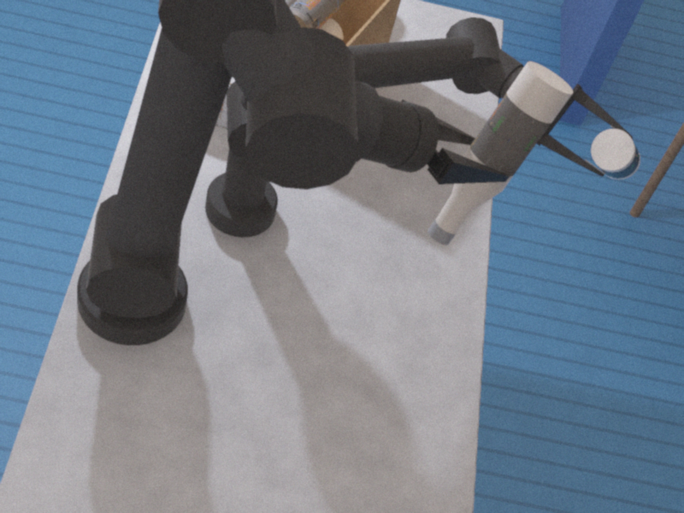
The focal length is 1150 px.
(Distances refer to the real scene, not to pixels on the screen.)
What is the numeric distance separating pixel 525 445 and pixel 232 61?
166.5 cm

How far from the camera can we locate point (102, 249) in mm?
1392

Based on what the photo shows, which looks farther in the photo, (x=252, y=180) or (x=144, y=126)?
(x=252, y=180)

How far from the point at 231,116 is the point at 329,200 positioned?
0.894ft

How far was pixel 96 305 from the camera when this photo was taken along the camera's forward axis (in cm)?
142.4

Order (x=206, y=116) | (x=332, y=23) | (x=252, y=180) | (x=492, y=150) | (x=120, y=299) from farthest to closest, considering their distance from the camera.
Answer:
(x=332, y=23), (x=252, y=180), (x=120, y=299), (x=492, y=150), (x=206, y=116)

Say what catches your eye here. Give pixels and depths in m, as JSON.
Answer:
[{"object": "bottle", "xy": [616, 154], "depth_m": 1.558}]

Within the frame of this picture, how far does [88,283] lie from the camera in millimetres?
1387

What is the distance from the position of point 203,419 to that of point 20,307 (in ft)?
4.002

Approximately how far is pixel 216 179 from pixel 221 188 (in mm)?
16

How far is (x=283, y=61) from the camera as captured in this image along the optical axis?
108.3 centimetres

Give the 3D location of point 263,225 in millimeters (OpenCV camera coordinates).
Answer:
(-110, -44, 1612)

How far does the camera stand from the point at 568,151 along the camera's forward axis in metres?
1.636

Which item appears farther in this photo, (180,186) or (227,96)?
(227,96)

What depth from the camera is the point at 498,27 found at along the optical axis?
1.997 metres

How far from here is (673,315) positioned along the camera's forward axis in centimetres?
285.8

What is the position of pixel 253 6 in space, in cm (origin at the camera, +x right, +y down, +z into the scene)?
(-8.1, -22.8, 104.8)

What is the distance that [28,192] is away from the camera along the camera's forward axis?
272.1cm
